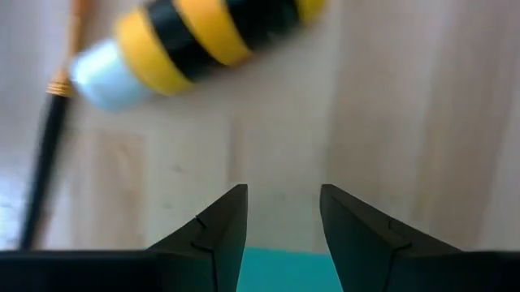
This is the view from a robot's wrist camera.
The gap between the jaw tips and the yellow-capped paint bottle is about 7.1cm.
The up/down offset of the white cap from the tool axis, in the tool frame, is 4.5cm up.
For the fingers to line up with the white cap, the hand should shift 7.0cm to the left.
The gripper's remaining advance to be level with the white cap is 0.6cm.
